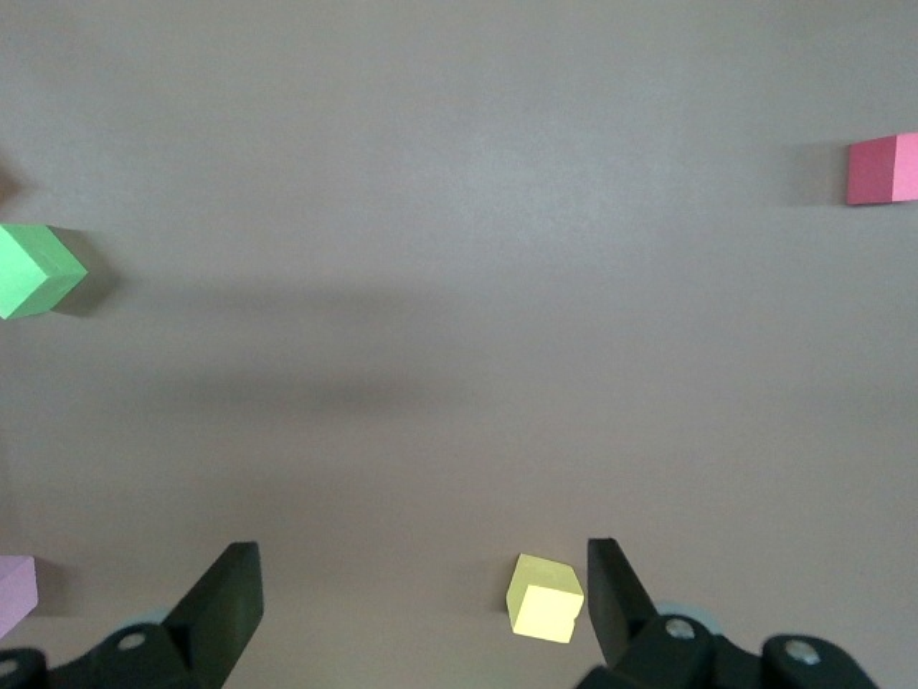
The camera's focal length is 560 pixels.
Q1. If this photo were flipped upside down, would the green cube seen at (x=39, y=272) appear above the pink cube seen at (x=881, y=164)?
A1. Yes

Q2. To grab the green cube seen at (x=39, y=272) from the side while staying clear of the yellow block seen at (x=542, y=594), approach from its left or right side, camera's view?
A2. Left

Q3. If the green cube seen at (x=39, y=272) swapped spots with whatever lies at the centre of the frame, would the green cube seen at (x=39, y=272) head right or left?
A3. Right

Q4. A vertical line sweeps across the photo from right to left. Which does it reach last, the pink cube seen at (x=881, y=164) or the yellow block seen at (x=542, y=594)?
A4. The yellow block

